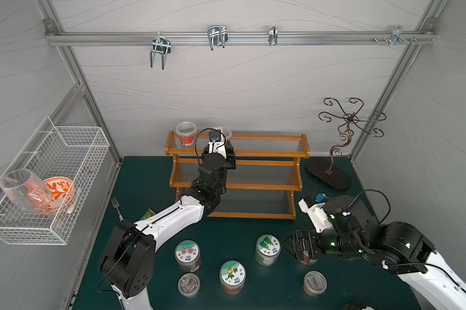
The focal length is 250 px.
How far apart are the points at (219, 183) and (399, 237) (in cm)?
40.9
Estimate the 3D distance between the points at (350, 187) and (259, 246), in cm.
55.9
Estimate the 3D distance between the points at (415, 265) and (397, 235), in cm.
5.2
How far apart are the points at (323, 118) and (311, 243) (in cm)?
54.2
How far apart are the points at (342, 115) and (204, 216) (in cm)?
67.0
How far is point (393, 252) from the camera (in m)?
0.417
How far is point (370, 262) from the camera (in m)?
0.458
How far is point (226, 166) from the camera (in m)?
0.639
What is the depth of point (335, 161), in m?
1.112
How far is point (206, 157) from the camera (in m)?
0.648
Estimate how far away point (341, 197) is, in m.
0.506
